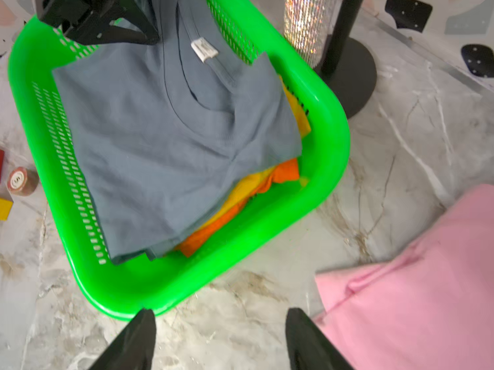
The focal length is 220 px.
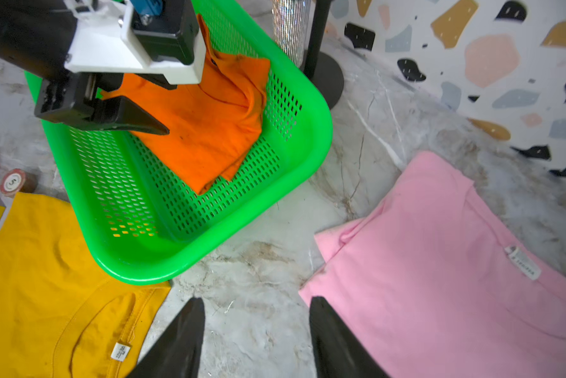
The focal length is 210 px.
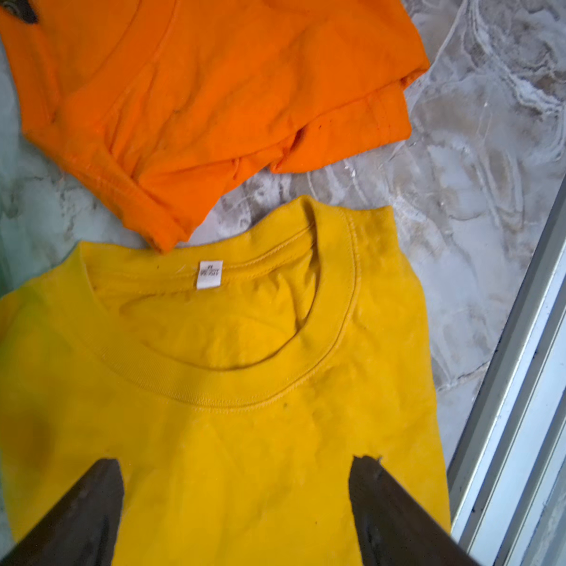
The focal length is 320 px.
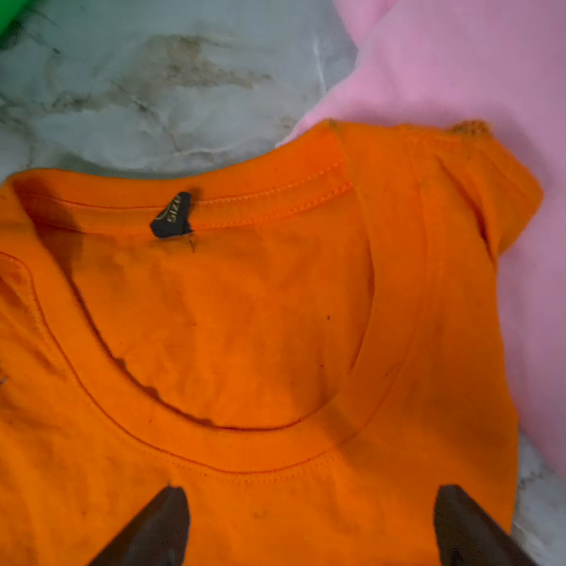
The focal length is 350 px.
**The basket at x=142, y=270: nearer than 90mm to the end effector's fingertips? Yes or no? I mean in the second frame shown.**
No

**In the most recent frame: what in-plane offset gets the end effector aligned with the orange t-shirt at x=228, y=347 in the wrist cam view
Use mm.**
36mm left and 11mm up

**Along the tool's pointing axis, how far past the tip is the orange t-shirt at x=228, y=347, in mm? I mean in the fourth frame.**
Approximately 56mm

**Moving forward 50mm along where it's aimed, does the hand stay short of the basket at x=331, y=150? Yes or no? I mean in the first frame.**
Yes

